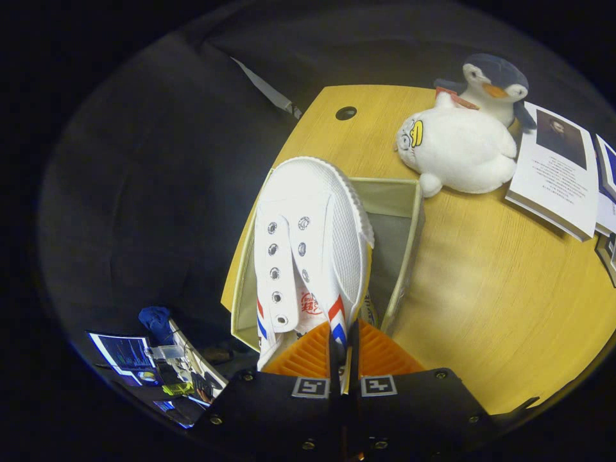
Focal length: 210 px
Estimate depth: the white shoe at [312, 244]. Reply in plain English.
I'd estimate 0.124 m.
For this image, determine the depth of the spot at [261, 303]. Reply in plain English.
It's about 0.138 m away.
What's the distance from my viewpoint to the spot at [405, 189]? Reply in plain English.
Roughly 0.193 m.
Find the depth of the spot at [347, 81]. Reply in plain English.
It's 0.508 m away.
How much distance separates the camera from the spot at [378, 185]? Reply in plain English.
Roughly 0.206 m.
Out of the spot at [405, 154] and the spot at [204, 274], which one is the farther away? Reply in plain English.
My answer is the spot at [204, 274].
